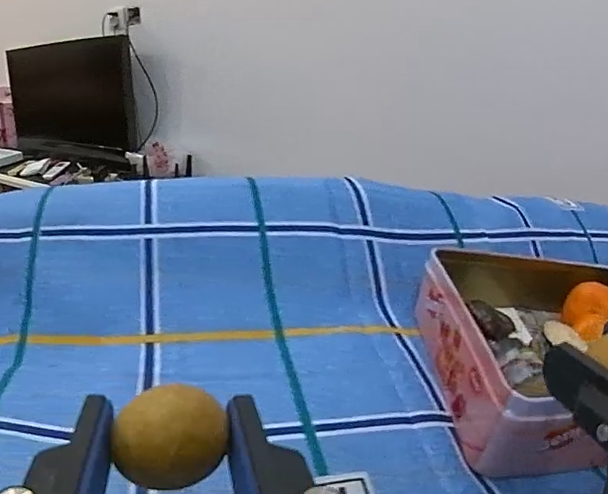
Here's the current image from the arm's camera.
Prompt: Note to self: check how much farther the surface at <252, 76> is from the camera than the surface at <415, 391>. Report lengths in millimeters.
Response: Approx. 1228mm.

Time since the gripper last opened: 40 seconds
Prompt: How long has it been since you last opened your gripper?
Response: It has been 40 seconds since I last opened my gripper.

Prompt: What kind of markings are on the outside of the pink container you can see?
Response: The pink container has reddish printed designs on its sides.

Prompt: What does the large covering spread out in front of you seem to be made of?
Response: It seems to be made of woven fabric.

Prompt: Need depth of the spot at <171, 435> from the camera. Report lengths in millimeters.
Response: Approx. 96mm.

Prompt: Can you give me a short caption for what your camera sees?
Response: Gripper holding a round brownish item

